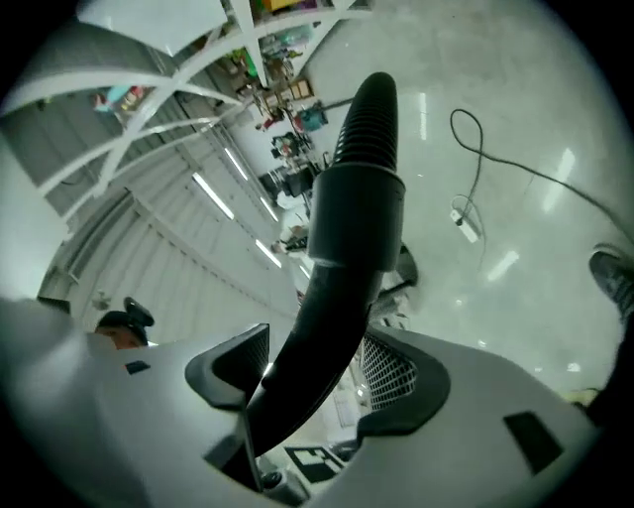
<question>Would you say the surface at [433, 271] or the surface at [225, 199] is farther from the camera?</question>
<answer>The more distant is the surface at [225, 199].</answer>
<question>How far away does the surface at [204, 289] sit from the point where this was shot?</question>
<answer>2.32 metres, roughly.</answer>
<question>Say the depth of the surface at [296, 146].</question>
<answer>Close to 3.75 metres.</answer>
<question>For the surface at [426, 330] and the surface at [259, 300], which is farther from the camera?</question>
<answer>The surface at [259, 300] is the farther one.</answer>
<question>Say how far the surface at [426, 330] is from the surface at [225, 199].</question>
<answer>Straight line: 5.09 metres.</answer>
